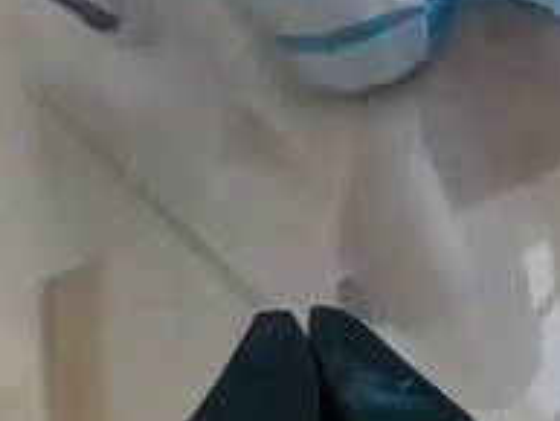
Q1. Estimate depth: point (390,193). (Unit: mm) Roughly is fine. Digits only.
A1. 198

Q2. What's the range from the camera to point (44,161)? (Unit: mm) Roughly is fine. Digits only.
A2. 246

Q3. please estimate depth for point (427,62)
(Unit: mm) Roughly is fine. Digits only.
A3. 219

